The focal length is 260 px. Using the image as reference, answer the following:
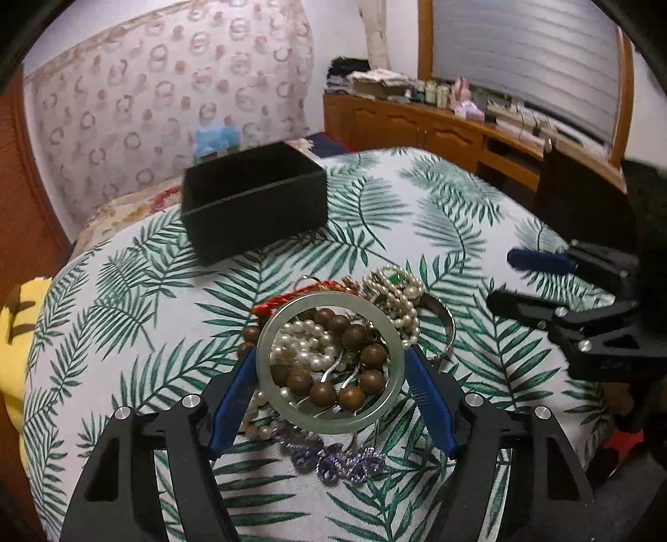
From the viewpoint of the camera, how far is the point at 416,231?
0.782 feet

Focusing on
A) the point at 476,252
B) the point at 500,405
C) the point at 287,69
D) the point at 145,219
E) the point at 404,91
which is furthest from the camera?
the point at 287,69

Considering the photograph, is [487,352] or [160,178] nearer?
[487,352]

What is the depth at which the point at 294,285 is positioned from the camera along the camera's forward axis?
19.3 cm

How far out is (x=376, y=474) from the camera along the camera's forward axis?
0.342ft

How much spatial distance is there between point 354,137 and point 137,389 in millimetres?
2085

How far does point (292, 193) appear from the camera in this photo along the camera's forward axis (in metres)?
0.20

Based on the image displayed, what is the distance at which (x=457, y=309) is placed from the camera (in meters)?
0.17

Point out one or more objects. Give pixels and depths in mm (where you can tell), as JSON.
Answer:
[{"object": "yellow cushion", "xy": [16, 333]}, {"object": "pale green jade bangle", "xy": [329, 362]}, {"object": "silver bangle", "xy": [446, 325]}, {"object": "red cord bracelet", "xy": [291, 295]}, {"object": "open black box", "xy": [254, 200], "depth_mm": 189}]

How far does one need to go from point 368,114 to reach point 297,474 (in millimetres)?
1950

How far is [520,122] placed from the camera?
3.148ft

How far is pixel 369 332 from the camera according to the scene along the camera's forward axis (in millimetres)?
138

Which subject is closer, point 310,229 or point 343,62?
point 310,229

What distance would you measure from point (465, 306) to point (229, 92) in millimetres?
2147

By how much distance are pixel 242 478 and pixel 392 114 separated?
1777mm

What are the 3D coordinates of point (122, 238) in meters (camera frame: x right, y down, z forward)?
(-0.279, -0.060, 0.251)

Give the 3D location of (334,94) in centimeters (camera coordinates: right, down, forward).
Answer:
(1.0, -159.0, 172.3)

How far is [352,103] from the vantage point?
5.251ft
